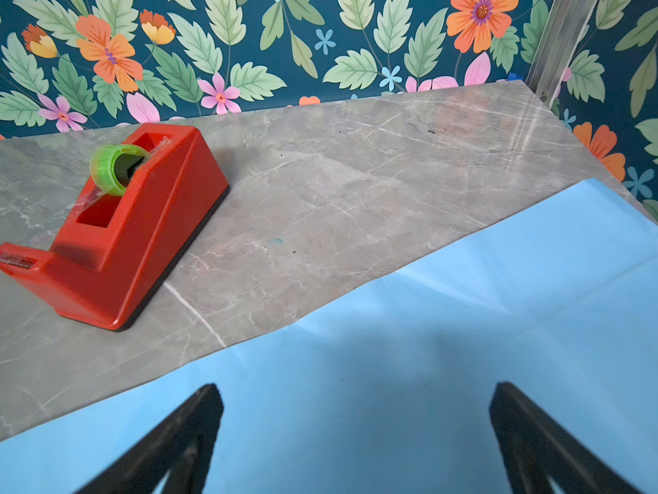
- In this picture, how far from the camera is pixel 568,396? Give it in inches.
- Looks like 5.7 in.
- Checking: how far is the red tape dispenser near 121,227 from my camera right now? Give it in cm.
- The red tape dispenser near 121,227 sits about 20.3 cm away.
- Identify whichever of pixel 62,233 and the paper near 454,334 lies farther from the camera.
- I'd go with pixel 62,233.
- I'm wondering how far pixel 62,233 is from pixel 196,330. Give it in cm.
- About 11.4 cm, straight-line.
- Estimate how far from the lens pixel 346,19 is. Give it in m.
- About 0.345 m from the camera.
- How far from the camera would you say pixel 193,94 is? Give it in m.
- Roughly 0.425 m from the viewpoint.
